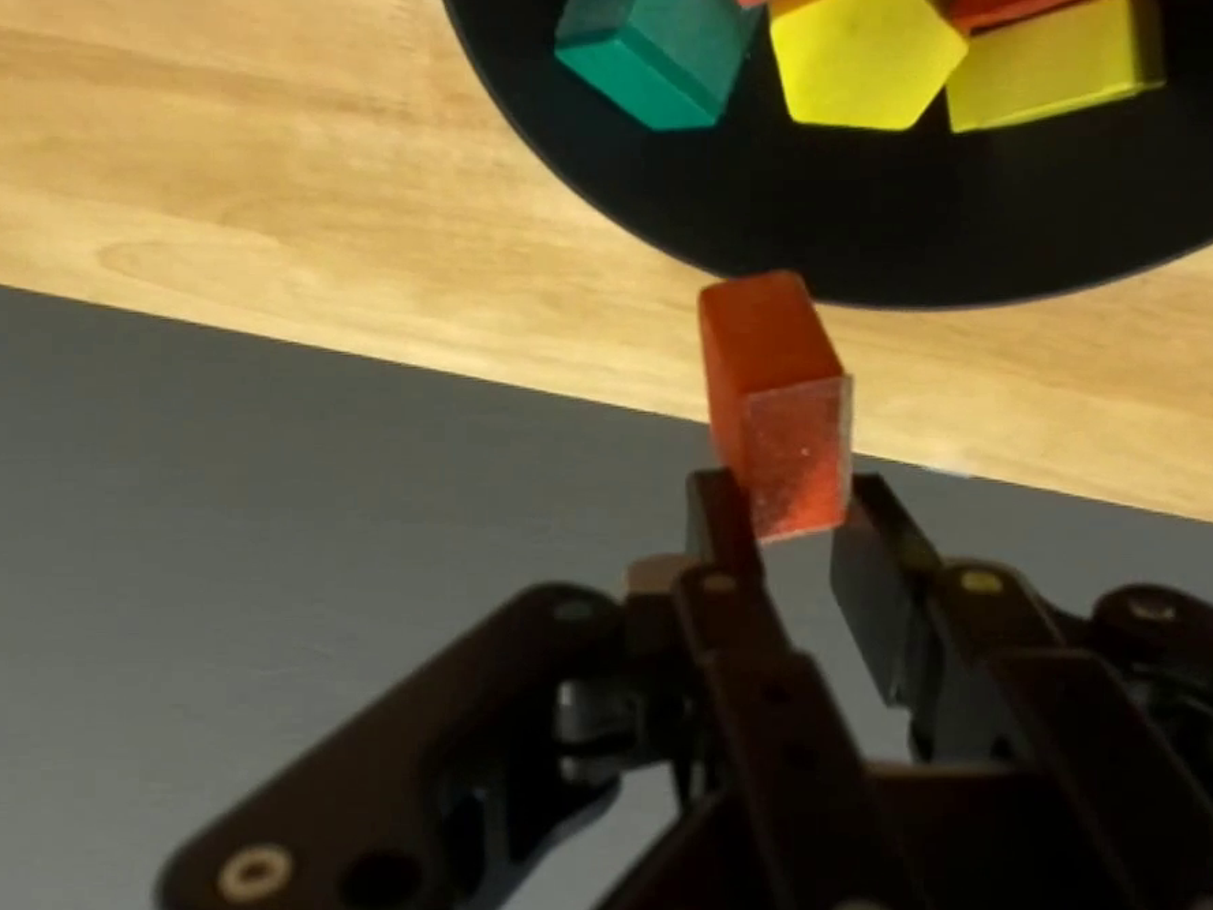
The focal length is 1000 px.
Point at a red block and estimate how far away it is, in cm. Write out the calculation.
Position in the image: (774, 332)
Endpoints: (766, 274), (794, 535)
Size in pixels = √((794 - 766)² + (535 - 274)²) = 262 px
Physical size ≈ 4.2 cm
Distance from the camera = focal length · physical size / size in pixels = 1000 · 4.2 / 262 = 16.0 cm
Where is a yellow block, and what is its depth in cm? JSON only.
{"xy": [865, 52], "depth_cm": 20.4}
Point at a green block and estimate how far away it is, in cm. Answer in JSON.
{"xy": [656, 44], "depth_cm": 20.2}
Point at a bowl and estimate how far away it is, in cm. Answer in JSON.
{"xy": [905, 242], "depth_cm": 23.9}
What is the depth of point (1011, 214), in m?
0.231
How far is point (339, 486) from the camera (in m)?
0.469
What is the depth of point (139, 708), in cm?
44.8
